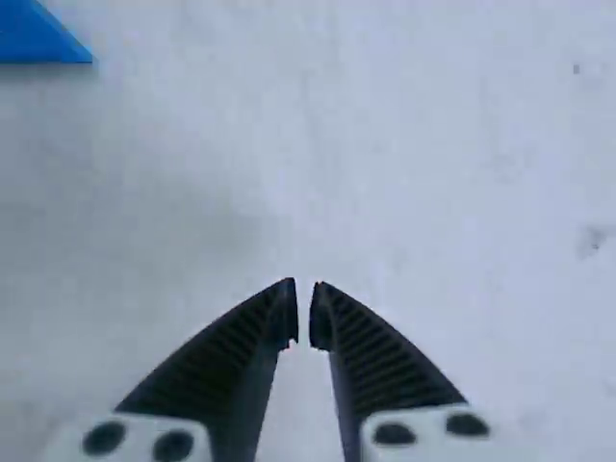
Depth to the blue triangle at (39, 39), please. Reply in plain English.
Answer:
From where the picture was taken, the blue triangle at (39, 39) is about 13 cm away.
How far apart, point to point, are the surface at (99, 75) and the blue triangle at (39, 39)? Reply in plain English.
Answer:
The direct distance between the surface at (99, 75) and the blue triangle at (39, 39) works out to 2 cm.
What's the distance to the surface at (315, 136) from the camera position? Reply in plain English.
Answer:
The camera sees the surface at (315, 136) at a depth of 15 cm.
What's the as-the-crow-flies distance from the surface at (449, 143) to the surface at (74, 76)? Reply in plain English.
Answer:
The estimated distance from the surface at (74, 76) to the surface at (449, 143) is 13 cm.
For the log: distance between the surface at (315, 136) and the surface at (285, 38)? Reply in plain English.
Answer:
Going straight from the surface at (315, 136) to the surface at (285, 38) covers 3 cm.
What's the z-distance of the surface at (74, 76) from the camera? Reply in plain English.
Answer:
The surface at (74, 76) appears at a camera distance of 14 cm.
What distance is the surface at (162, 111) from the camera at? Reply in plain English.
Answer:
Along the camera's viewing axis, the surface at (162, 111) is 15 cm out.
